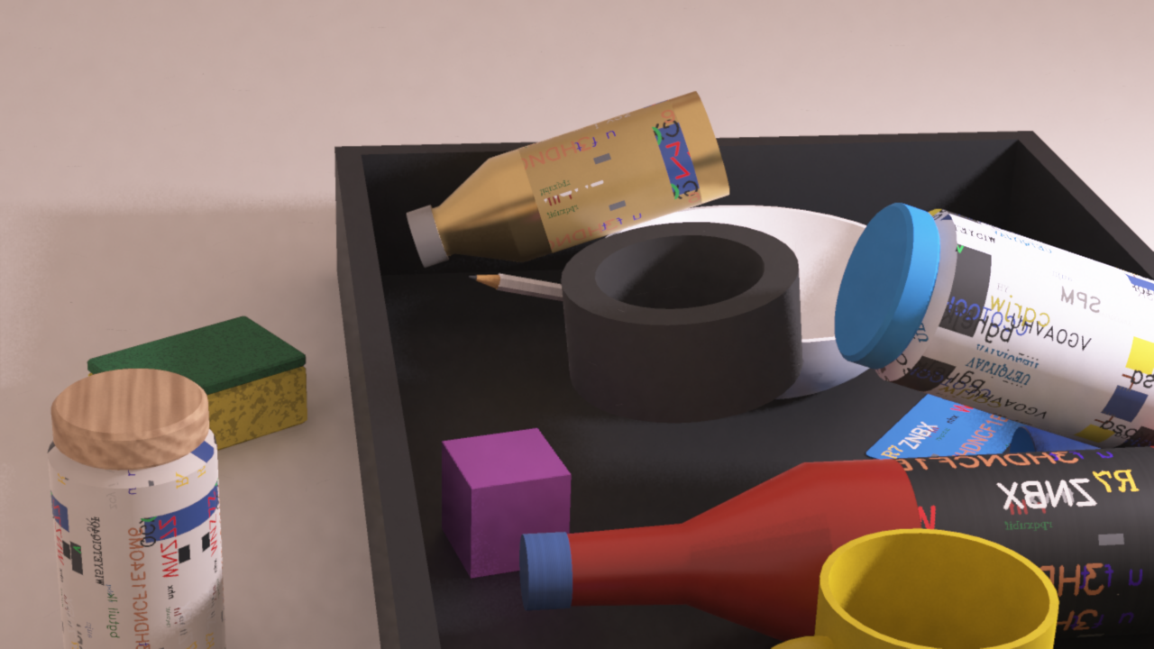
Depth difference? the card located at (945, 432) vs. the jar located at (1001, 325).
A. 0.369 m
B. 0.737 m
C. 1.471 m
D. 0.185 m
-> D
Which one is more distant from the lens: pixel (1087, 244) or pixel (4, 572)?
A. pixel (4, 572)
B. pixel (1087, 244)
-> B
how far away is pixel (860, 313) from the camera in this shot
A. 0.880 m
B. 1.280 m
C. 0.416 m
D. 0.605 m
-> A
